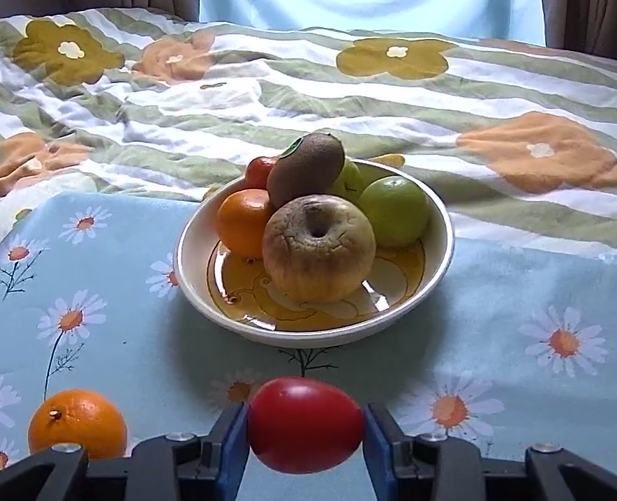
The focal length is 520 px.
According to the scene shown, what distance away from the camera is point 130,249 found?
0.431 meters

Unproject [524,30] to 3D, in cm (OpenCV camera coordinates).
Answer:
(66.2, -68.9, 140.6)

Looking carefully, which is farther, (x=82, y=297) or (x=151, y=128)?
(x=151, y=128)

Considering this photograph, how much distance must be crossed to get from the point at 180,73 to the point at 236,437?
1.259 m

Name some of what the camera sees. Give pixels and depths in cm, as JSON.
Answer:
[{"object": "cherry tomato", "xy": [304, 435], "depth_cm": 12.3}, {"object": "tablecloth", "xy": [541, 294], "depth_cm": 34.4}]

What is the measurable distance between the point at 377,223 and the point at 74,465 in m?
0.306

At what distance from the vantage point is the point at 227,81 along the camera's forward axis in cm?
115.1

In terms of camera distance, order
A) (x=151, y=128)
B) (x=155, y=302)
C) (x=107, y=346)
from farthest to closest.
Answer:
(x=151, y=128), (x=155, y=302), (x=107, y=346)

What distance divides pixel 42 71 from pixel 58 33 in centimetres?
17.6

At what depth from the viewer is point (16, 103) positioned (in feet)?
3.565

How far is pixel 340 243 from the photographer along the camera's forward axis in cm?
31.4

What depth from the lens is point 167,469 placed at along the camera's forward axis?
0.269 feet

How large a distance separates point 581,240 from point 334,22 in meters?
1.203

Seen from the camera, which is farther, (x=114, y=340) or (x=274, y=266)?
(x=114, y=340)

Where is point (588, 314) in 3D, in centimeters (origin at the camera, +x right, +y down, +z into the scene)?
(19.6, 4.1, 32.4)

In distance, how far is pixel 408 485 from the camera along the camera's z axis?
9.2cm

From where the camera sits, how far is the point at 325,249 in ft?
1.020

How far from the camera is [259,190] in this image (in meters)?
0.387
